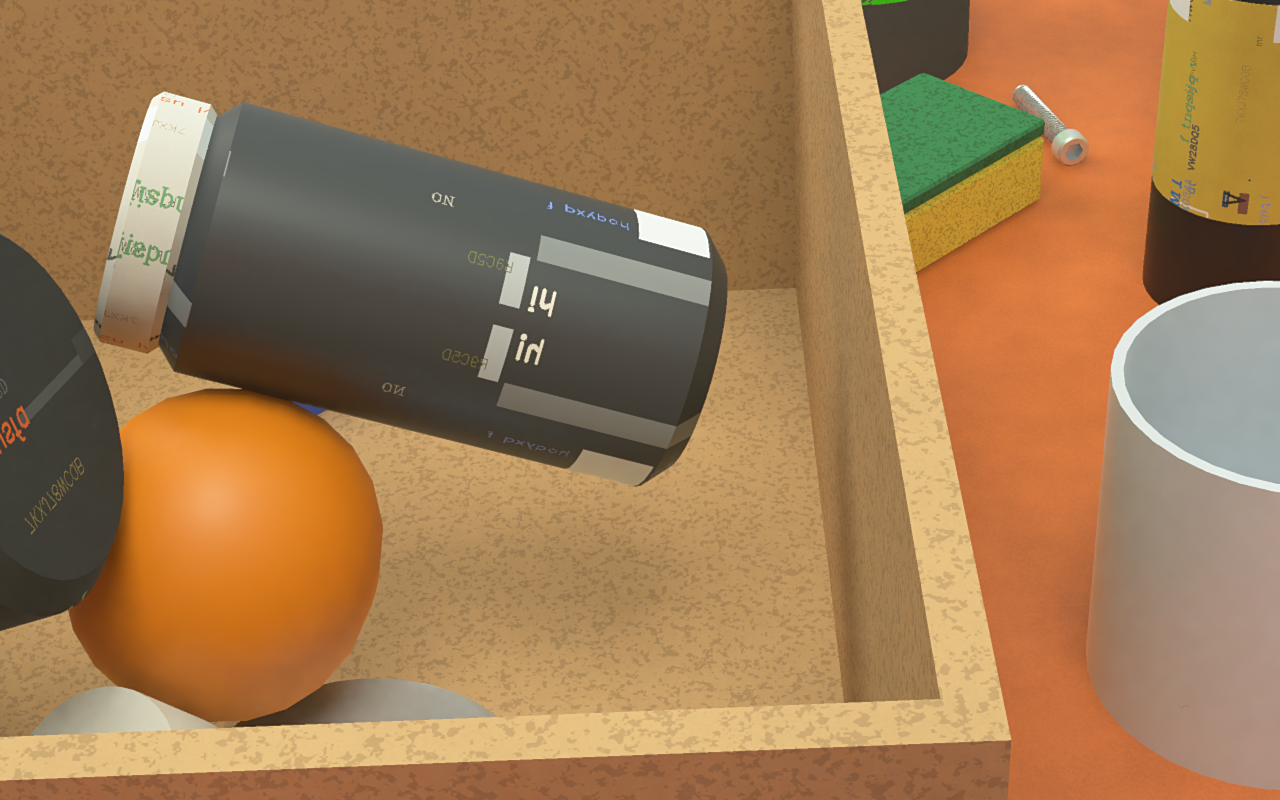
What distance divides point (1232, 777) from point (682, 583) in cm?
15.9

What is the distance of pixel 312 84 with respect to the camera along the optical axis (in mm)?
687

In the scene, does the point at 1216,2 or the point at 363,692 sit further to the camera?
the point at 1216,2

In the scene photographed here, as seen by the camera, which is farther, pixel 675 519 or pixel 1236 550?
pixel 675 519

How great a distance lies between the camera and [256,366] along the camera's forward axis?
49.2cm

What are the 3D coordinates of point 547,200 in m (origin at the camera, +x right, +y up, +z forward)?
(-0.022, 0.047, 0.506)

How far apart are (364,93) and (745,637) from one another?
225 mm

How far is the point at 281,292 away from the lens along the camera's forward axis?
480 millimetres

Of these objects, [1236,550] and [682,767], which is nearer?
[682,767]

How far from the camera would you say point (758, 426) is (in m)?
0.67

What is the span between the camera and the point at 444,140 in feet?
2.29

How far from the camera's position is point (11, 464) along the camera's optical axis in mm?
434

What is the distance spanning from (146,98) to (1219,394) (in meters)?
0.35

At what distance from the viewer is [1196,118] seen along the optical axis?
0.67m

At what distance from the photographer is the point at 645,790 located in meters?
0.32

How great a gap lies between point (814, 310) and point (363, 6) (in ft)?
0.57

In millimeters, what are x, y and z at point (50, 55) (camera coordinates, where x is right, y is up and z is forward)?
(-187, 109, 681)
